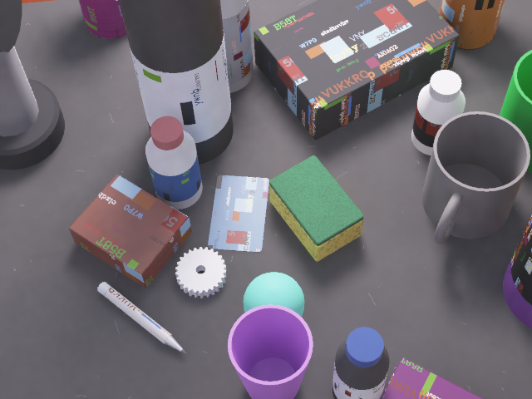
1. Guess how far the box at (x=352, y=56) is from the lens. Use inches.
38.2
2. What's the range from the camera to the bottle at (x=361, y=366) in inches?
29.5
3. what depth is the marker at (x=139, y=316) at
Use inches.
34.5
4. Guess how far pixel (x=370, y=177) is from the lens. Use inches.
37.8
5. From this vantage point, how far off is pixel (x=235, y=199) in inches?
37.4
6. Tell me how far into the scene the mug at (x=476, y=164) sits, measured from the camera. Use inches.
37.7
